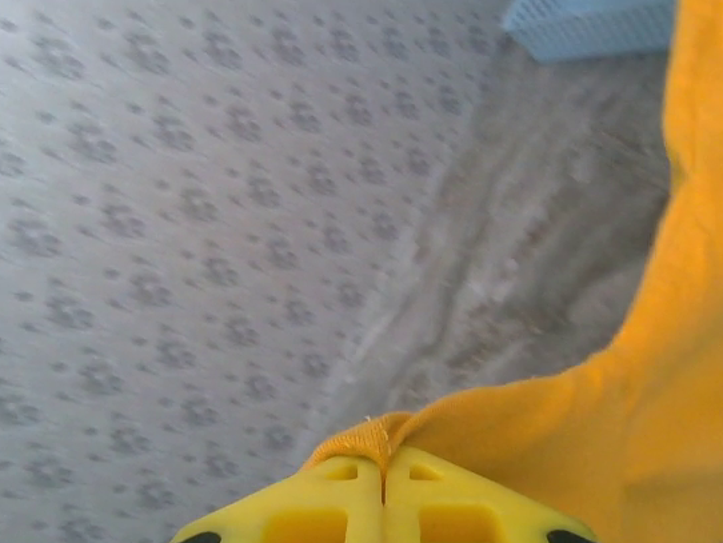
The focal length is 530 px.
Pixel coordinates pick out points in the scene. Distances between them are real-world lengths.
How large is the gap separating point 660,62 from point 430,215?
348mm

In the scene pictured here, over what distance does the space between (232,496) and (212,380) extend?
176mm

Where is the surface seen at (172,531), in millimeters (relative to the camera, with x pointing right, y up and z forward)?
(-248, -341, 681)

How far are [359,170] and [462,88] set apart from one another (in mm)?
236

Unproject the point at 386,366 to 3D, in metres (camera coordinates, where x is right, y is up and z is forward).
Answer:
(0.034, -0.128, 0.708)

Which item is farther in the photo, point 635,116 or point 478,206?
point 478,206

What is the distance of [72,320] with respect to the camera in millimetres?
580

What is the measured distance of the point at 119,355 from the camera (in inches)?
24.09

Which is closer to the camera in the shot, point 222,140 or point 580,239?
point 580,239

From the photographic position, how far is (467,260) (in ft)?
2.254

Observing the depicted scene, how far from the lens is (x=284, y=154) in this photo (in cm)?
69.0

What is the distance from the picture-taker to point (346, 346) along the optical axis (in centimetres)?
78.5

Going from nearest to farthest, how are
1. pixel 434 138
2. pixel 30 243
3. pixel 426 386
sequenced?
pixel 30 243, pixel 426 386, pixel 434 138

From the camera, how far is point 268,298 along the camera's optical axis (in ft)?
2.324

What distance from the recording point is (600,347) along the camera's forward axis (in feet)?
1.653

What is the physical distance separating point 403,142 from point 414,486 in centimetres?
75.7

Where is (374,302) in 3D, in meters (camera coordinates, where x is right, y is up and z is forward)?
(0.019, -0.046, 0.790)

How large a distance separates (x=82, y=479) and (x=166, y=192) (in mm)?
349

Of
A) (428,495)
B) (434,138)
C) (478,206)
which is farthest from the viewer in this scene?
(434,138)

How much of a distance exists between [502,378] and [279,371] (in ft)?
1.036

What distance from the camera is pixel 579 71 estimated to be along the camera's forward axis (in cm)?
69.7

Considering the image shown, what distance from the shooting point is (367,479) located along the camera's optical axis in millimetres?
76
